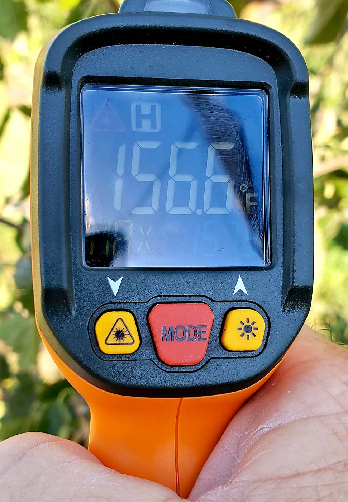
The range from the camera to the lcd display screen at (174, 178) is 173mm.
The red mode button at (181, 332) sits 169mm from the camera.
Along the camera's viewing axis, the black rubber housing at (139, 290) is 170mm out.
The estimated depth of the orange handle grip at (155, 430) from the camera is 168mm.
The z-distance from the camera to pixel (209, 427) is 171mm.
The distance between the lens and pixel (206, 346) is 169mm.
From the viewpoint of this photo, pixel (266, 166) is 176mm away.
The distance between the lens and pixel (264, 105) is 177mm.
